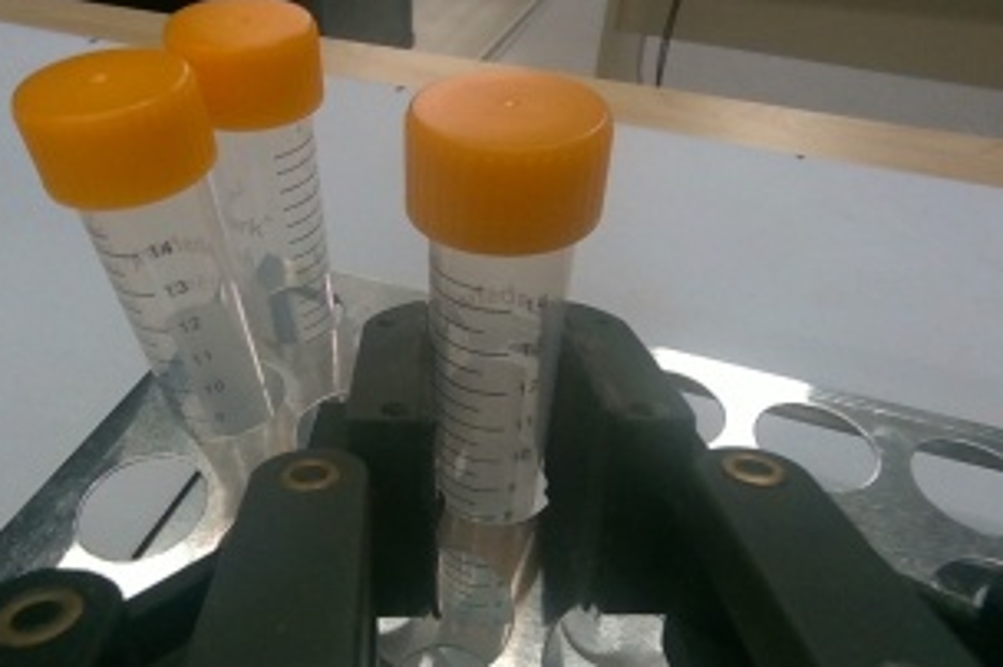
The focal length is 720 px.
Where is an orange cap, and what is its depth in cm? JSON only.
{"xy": [110, 117], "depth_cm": 7.7}
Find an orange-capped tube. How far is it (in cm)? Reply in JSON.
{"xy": [509, 130], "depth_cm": 6.2}
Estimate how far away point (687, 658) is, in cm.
7.4
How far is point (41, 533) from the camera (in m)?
0.09
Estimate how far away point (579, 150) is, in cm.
6.2
